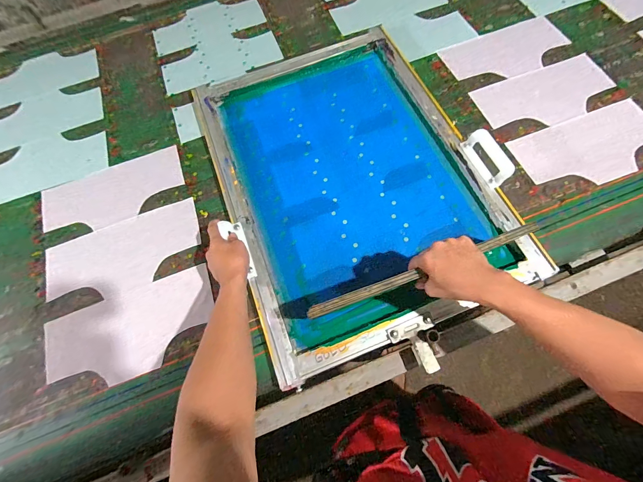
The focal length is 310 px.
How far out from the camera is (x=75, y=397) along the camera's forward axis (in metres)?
0.583

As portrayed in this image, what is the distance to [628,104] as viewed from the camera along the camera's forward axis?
0.683m

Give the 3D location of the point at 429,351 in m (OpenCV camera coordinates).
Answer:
(0.181, 0.183, 0.519)

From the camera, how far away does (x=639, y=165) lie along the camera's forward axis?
0.626 m

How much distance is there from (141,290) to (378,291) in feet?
1.602

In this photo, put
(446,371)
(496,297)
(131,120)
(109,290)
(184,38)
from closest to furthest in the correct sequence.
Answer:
(496,297) < (109,290) < (131,120) < (184,38) < (446,371)

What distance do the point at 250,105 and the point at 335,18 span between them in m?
0.399

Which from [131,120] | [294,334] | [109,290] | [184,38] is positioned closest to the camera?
[294,334]

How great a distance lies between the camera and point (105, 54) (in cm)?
94.0

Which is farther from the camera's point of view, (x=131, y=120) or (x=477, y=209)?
(x=131, y=120)

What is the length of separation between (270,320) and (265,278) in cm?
8.2

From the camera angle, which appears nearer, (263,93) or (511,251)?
(511,251)

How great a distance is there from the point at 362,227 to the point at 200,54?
70.8cm

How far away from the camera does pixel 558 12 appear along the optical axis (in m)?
0.834

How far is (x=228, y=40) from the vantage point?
0.918 metres

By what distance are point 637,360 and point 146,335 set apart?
0.731 metres

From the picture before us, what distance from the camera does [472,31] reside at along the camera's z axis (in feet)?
2.680

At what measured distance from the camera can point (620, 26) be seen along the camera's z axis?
770 mm

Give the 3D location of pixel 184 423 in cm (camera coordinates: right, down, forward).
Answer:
(-14.2, 19.0, 33.6)

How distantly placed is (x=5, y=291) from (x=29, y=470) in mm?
356

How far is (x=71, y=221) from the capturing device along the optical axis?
2.424 ft

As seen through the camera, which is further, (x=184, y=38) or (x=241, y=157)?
(x=184, y=38)

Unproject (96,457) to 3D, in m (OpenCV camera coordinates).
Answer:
(-0.386, 0.373, 0.562)
